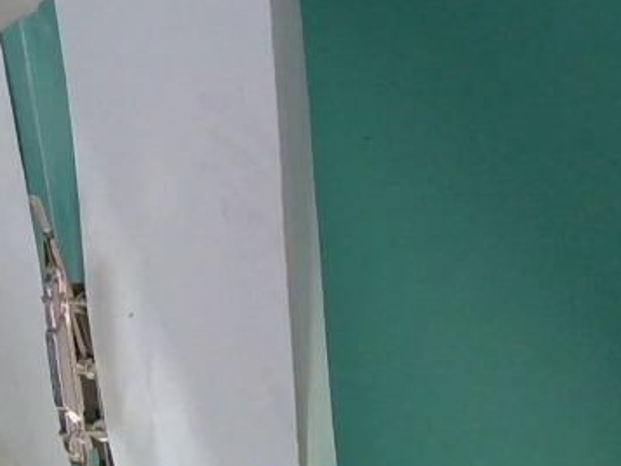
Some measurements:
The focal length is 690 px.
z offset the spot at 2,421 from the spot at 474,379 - 234 millimeters
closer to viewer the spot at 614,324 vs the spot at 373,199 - the spot at 614,324
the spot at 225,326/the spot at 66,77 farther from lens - the spot at 66,77
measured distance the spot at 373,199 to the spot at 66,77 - 151 millimeters
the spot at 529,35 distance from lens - 116 millimeters
